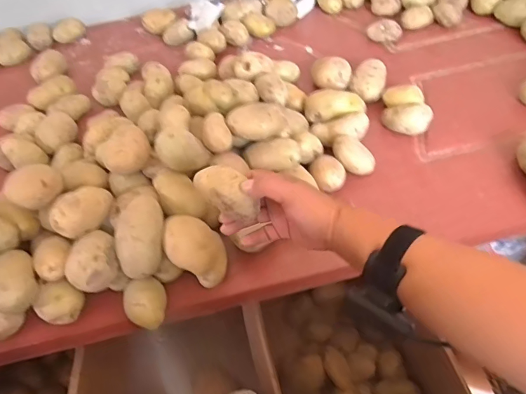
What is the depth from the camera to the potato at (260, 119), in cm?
61.7
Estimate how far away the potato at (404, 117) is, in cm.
71.3
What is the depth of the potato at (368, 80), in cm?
76.7
